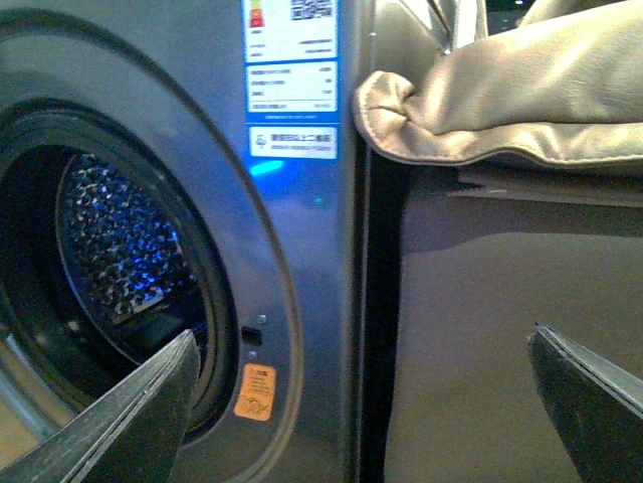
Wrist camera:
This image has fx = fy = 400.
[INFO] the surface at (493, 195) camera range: 251mm
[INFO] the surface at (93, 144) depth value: 343mm
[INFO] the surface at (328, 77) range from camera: 239mm
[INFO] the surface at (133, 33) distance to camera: 279mm
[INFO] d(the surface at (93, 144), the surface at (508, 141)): 326mm
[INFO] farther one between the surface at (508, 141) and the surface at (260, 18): The surface at (260, 18)
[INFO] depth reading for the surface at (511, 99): 219mm
